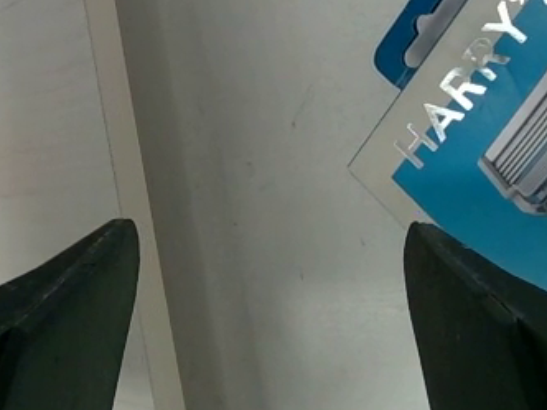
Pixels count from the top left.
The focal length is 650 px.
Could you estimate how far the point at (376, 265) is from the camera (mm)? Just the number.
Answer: 272
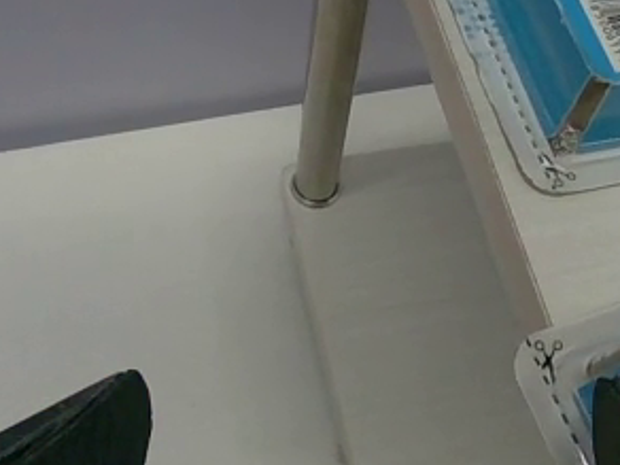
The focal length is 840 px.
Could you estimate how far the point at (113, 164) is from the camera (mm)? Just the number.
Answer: 582
